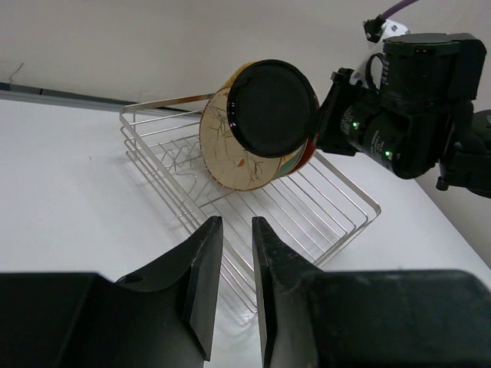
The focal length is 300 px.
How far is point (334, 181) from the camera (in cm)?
75.7
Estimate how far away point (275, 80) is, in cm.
44.9
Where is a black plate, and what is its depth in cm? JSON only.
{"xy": [271, 103], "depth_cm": 46.3}
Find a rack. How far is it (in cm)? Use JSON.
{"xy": [316, 208], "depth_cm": 66.0}
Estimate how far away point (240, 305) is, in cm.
44.7
